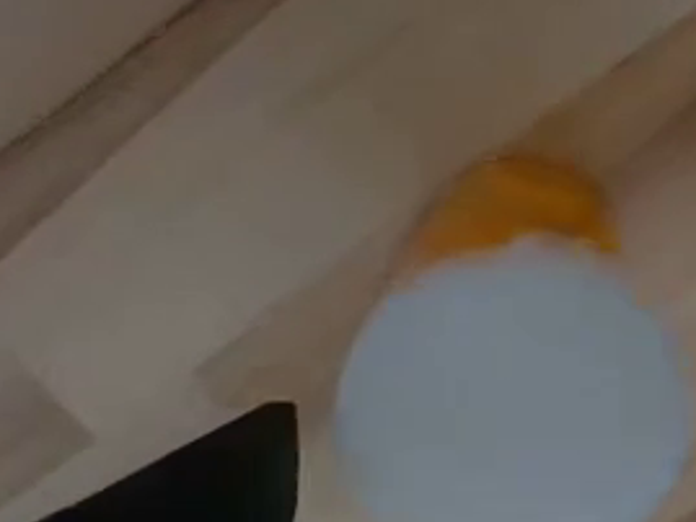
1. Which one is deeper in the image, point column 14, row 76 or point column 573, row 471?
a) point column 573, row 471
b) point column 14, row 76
b
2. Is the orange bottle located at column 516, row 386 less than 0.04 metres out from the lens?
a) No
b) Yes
a
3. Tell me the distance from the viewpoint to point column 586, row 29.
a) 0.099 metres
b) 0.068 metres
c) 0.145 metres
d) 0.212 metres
c
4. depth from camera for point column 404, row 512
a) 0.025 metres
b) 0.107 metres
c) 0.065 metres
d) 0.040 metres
b
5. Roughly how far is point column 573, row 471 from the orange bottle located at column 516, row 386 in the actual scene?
0.014 metres.
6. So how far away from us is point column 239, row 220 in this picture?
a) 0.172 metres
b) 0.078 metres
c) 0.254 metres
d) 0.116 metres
a
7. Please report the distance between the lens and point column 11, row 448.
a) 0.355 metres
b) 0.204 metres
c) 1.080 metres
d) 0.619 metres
b
